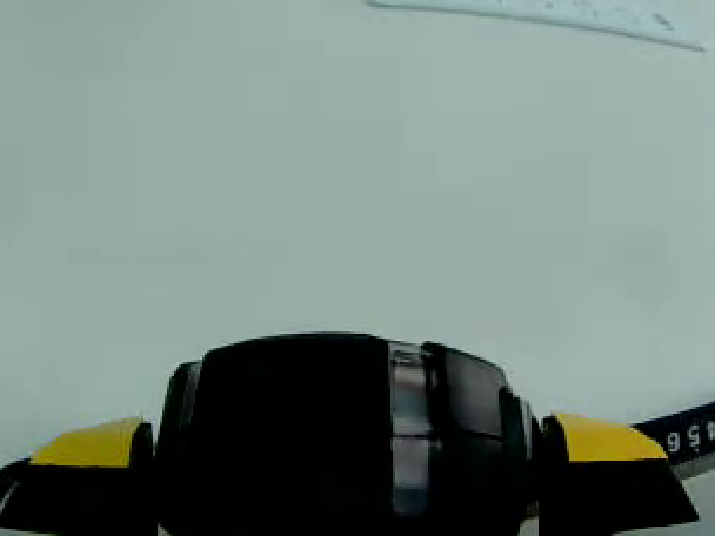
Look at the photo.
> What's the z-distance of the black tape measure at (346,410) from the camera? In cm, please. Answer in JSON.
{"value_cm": 7.6}
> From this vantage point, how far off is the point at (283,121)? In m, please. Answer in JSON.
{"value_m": 0.233}
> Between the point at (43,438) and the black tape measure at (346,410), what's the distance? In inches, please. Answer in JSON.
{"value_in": 5.3}
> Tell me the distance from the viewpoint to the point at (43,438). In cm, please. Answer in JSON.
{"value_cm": 14.5}
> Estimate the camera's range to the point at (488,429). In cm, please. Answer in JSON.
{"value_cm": 8.2}
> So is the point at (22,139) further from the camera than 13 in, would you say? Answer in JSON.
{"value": false}
